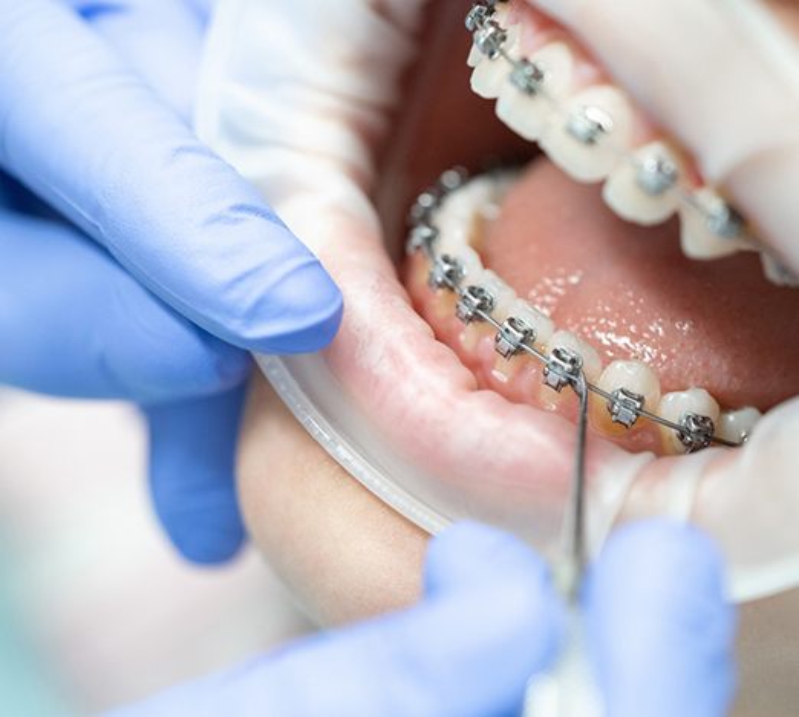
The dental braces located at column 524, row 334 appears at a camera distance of 27.0 cm.
